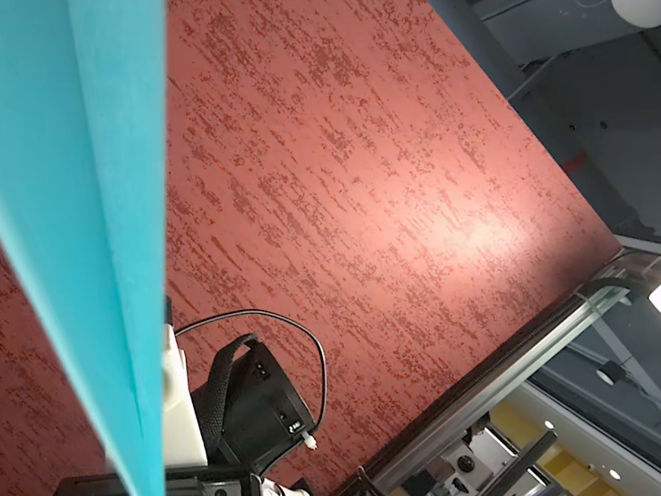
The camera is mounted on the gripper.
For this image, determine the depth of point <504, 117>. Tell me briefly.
Point <504, 117> sits 83.2 cm from the camera.
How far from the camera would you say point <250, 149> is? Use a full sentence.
Seen from the camera, point <250, 149> lies at a depth of 75.2 cm.
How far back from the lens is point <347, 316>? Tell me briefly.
The camera depth at point <347, 316> is 82.8 cm.
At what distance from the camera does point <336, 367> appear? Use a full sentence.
Relative to the camera, point <336, 367> sits at a depth of 83.8 cm.
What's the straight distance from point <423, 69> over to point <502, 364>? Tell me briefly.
distance from point <423, 69> to point <502, 364> is roughly 40.9 cm
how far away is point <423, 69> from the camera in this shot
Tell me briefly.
The camera sees point <423, 69> at a depth of 79.3 cm.
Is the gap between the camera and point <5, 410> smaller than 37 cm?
no
